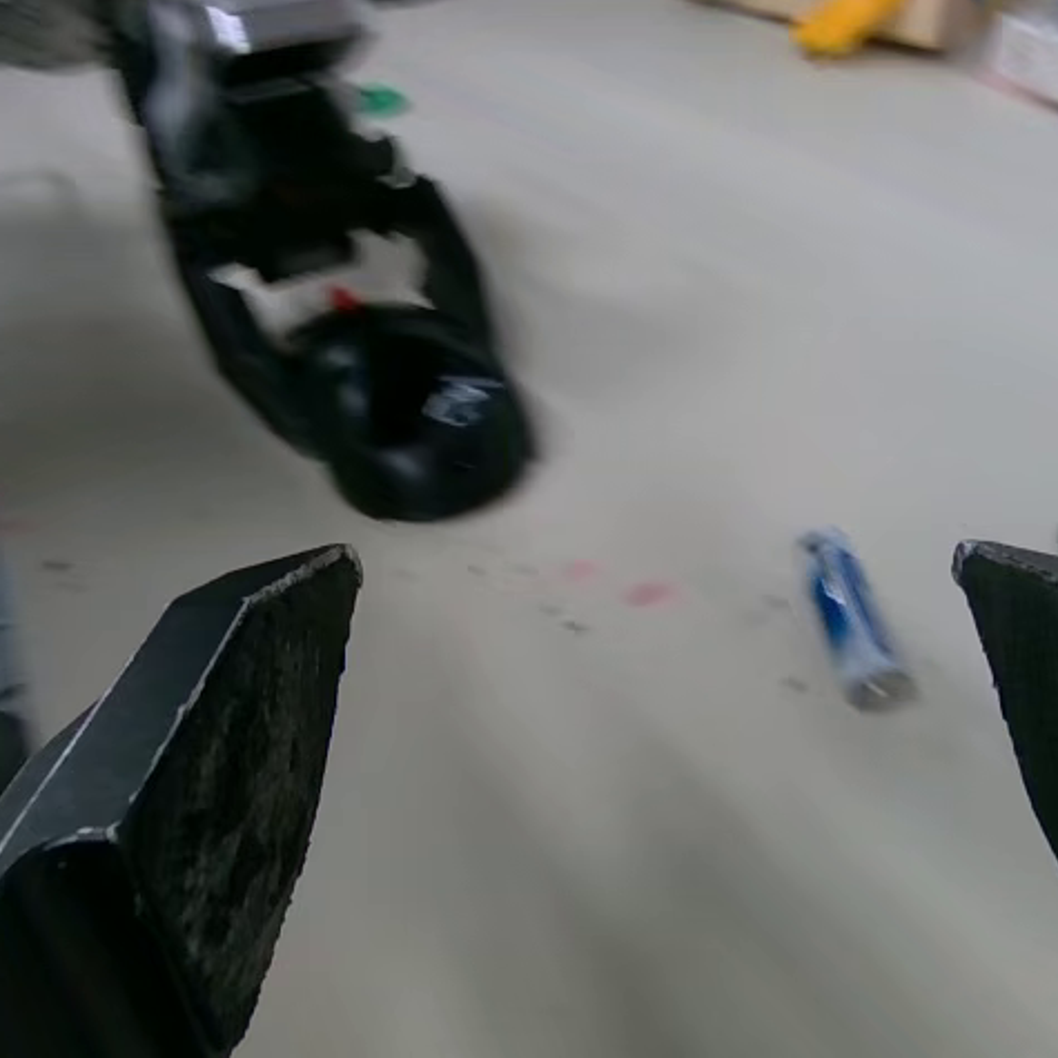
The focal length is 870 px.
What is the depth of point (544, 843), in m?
0.167
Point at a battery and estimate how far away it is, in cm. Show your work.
Position in the image: (847, 620)
Opposite edges: (823, 630), (876, 607)
Apparent size = sqrt((876 - 823)^2 + (630 - 607)^2) = 58 px
True size ≈ 1.4 cm
Depth = focal length * true size / apparent size = 870 * 1.4 / 58 = 21.0 cm
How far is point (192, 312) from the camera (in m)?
0.254
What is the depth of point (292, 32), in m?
0.216
